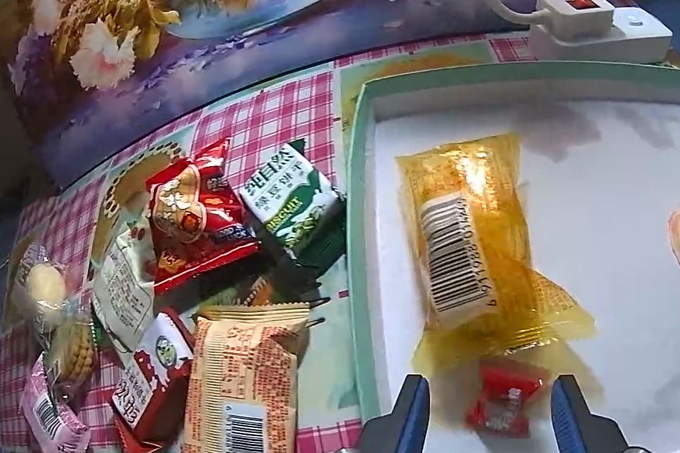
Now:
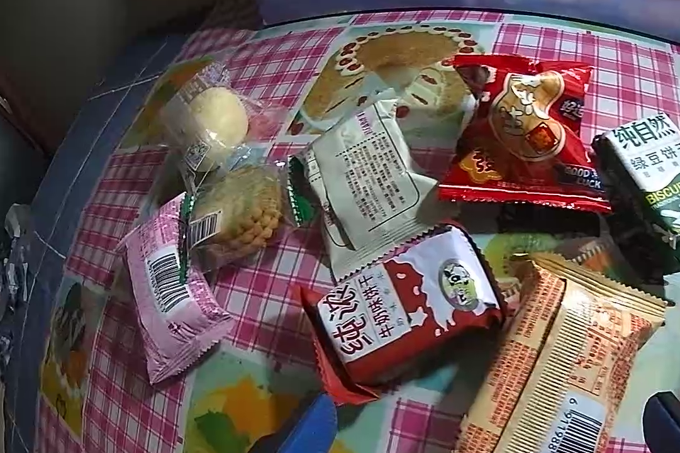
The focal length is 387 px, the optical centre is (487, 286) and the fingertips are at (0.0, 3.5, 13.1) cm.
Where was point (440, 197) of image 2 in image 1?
[157, 294]
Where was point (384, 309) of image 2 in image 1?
[139, 385]
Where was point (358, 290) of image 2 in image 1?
[127, 379]
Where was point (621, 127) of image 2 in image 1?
[251, 177]
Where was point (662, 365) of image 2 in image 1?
[330, 354]
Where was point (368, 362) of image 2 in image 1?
[142, 424]
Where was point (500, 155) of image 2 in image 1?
[178, 247]
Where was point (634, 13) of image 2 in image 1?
[292, 53]
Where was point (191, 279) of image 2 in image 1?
[60, 411]
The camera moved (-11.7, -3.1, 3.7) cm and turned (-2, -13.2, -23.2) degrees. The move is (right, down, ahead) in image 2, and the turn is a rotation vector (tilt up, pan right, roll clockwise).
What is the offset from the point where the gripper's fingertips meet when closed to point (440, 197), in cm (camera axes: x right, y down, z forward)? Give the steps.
In image 1: (157, 294)
Lens distortion: too large to triangulate
Depth by eye ~ 16.2 cm
Right of the camera = (x - centre x) * depth / focal length = (440 - 487) * 16.2 / 387 = -2.0 cm
Down from the camera = (y - centre y) * depth / focal length = (197 - 286) * 16.2 / 387 = -3.7 cm
From the fingertips = (right, down, depth) - fingertips = (-2.0, -3.7, 16.2) - (0.0, 3.5, 13.1) = (-2.0, -7.2, 3.1) cm
Between the fingers? no
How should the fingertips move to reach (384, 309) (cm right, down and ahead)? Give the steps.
In image 1: (139, 385)
Lens distortion: too large to triangulate
Depth by eye ~ 14.1 cm
Right of the camera ~ -3.9 cm
Down from the camera ~ 0.8 cm
From the fingertips = (right, down, depth) - fingertips = (-3.9, 0.8, 14.1) - (0.0, 3.5, 13.1) = (-3.9, -2.7, 1.0) cm
Between the fingers? no
